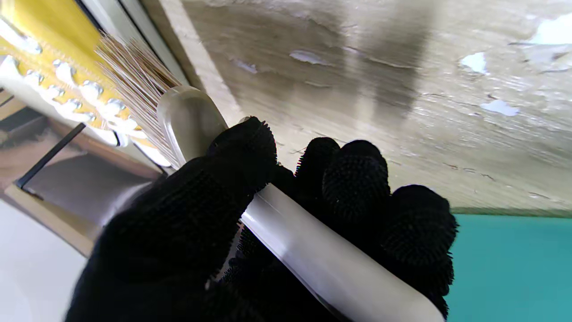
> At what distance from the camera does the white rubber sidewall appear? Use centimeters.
This photo doesn't show any white rubber sidewall.
> By what amount is the surface at x=506, y=199 deeper than the handle seen at x=312, y=250? Use centimeters.
Something like 5.4cm.
> Depth of the bristles from the viewer? Use centimeters.
Maybe 12.2cm.
